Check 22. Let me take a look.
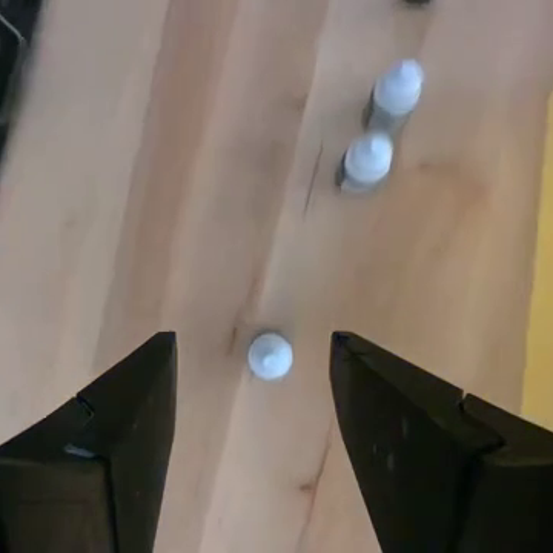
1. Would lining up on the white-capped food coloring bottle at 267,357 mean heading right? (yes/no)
Yes.
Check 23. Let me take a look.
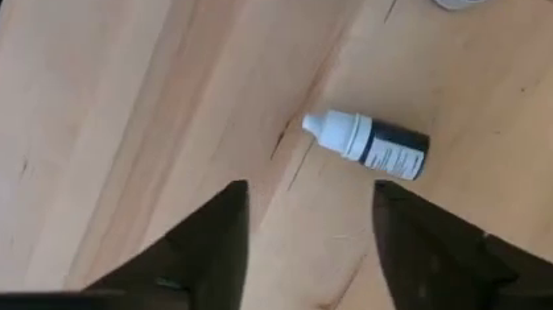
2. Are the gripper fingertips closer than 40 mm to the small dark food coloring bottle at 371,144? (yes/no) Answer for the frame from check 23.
No.
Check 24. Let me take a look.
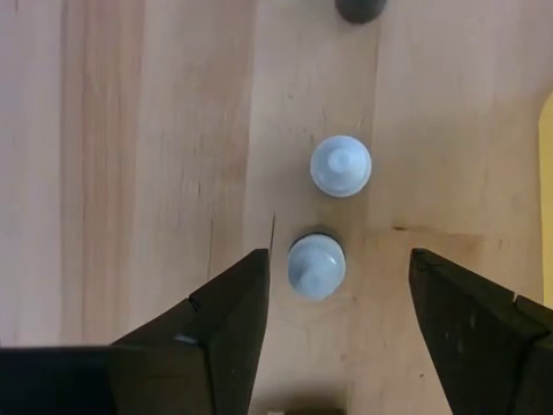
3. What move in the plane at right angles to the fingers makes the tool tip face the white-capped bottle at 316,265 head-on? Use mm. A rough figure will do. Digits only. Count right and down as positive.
[-9, -6]
